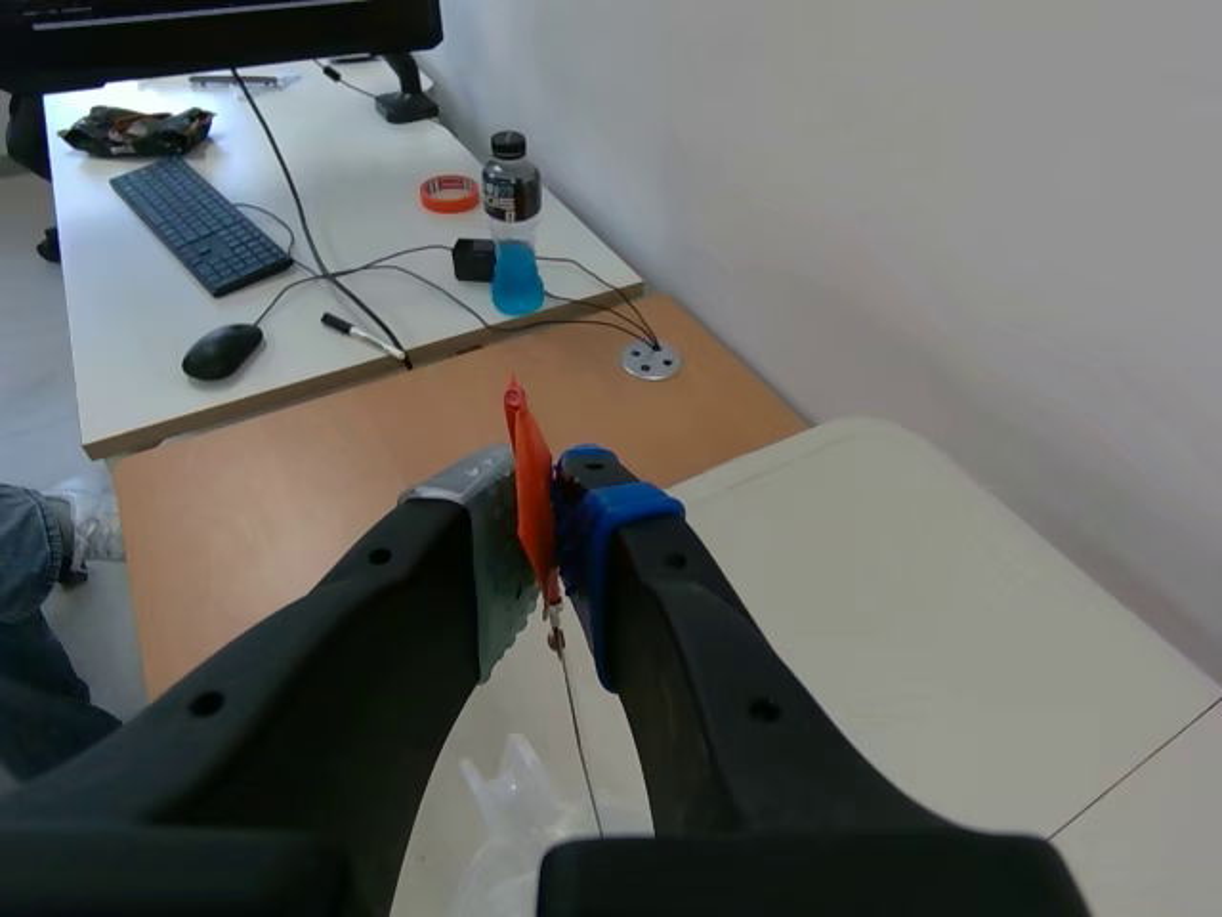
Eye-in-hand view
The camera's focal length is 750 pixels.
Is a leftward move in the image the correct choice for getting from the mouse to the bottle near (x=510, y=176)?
No.
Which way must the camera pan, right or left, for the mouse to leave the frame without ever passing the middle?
Right.
